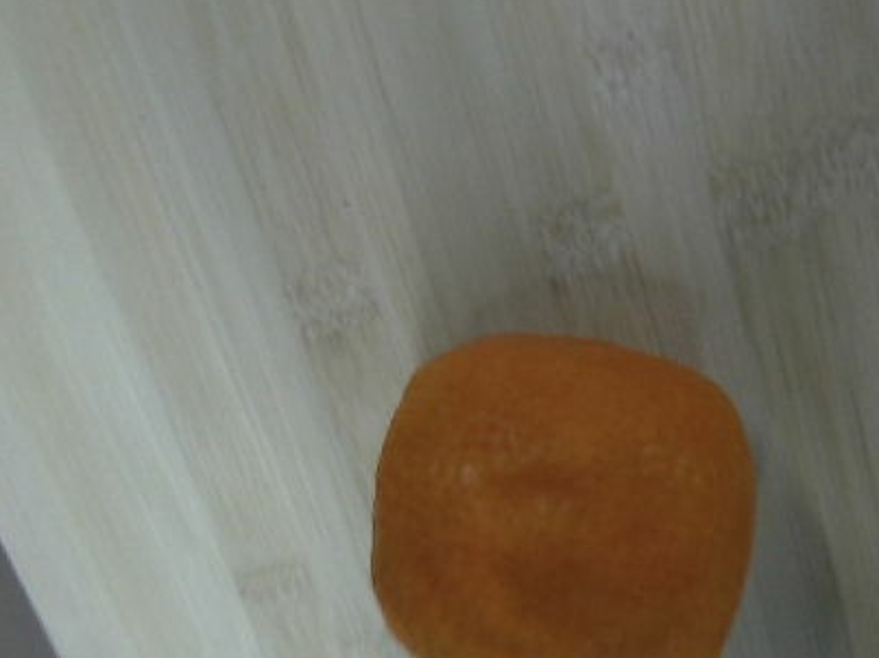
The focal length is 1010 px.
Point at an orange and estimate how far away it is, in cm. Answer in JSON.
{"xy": [566, 491], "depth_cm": 16.7}
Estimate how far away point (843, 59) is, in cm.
20.2
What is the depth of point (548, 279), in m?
0.219
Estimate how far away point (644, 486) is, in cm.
16.7
